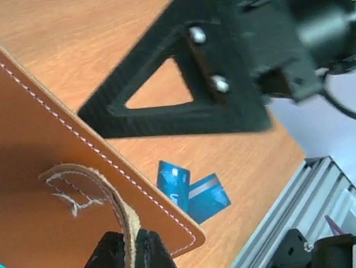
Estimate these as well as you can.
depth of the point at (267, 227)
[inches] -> 23.8 inches
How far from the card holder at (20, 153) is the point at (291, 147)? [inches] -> 25.9 inches
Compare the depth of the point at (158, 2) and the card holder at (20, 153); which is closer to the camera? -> the card holder at (20, 153)
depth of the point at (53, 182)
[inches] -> 5.2 inches
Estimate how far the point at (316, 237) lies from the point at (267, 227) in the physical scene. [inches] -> 4.4 inches
